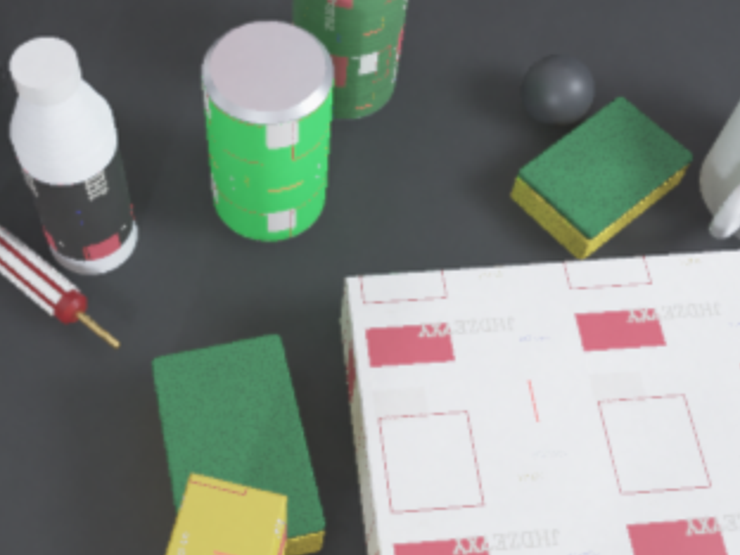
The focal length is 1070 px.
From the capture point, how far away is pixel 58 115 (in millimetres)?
487

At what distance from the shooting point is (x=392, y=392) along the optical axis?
0.524 m

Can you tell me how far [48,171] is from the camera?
50.9 centimetres

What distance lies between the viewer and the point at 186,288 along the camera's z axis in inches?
23.66

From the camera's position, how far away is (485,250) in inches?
24.71

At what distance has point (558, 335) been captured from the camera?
0.546m

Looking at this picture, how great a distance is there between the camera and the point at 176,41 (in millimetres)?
686

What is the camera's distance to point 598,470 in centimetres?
51.4

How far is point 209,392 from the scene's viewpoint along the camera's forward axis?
1.736ft

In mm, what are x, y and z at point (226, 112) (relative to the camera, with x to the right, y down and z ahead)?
(-70, -81, 517)

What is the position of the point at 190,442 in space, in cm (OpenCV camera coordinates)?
(-8.6, 7.9, 51.6)
